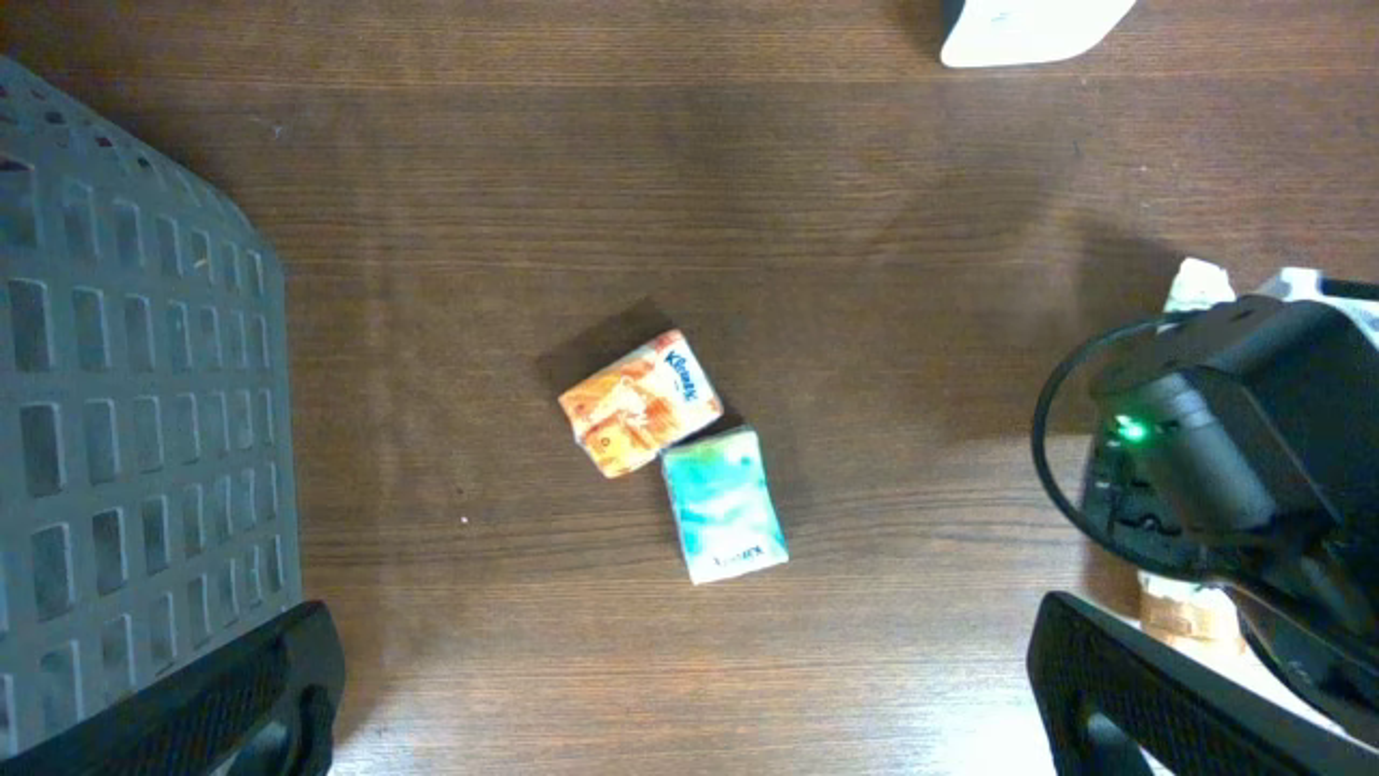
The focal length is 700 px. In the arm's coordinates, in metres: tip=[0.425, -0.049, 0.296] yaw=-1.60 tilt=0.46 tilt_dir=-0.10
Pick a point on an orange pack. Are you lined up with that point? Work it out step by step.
Orange pack: at (643, 402)
Going straight down, the gripper lands at: (672, 454)
Offset right in the picture: about -0.016 m
Offset up in the picture: about 0.028 m
Picture right, in the arm's axes = (cos(yaw), sin(yaw)) = (cos(-1.60), sin(-1.60)) = (-0.029, -1.000)
Picture up, in the arm's axes = (-sin(yaw), cos(yaw)) = (1.000, -0.029)
Move = offset right * picture right + offset up * picture up = -0.016 * (-0.029, -1.000) + 0.028 * (1.000, -0.029) = (0.028, 0.015) m
Target = tip + move = (0.425, -0.049) + (0.028, 0.015) = (0.453, -0.034) m
Length of the move = sqrt(0.028^2 + 0.015^2) = 0.032 m
Lined up (within 0.02 m)? 0.032 >= 0.02, so no
